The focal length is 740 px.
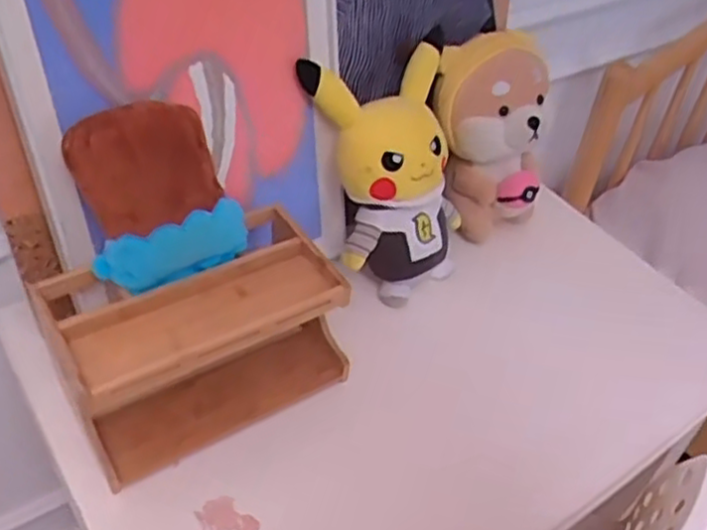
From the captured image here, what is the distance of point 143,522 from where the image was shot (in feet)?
2.612

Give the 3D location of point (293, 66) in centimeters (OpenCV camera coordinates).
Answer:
(-7.6, -25.0, 93.7)

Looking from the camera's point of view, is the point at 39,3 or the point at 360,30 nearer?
the point at 39,3

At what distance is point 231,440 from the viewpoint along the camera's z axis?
886mm

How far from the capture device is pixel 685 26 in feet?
4.699

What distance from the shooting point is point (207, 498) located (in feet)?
2.754

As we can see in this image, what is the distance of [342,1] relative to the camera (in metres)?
1.011

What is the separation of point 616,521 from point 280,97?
78.5 centimetres

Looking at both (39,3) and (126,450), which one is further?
(126,450)

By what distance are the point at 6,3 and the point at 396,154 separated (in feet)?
1.558

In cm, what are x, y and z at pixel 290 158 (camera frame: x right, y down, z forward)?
(-8.8, -14.8, 103.0)

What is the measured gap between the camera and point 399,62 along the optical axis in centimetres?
109.0

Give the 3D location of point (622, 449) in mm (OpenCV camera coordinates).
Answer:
(403, 276, 1112)

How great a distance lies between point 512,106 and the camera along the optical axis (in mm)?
1062

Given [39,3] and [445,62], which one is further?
[445,62]

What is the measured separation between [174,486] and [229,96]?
18.44 inches

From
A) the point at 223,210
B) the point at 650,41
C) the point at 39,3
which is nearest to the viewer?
the point at 39,3

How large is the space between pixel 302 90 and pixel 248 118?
78mm

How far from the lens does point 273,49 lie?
92.3 centimetres

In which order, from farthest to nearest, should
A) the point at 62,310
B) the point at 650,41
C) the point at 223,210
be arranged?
1. the point at 650,41
2. the point at 62,310
3. the point at 223,210

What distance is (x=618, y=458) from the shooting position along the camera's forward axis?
3.653ft

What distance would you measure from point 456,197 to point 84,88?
0.558 m

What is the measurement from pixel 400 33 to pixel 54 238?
573 mm
